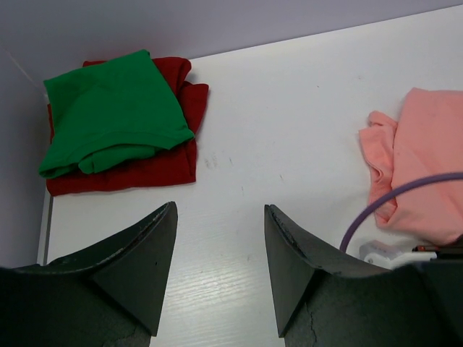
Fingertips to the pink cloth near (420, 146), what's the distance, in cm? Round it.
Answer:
About 42cm
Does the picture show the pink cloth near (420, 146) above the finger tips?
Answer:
Yes
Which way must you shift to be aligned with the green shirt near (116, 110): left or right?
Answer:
Left
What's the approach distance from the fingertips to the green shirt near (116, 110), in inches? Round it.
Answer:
About 11in
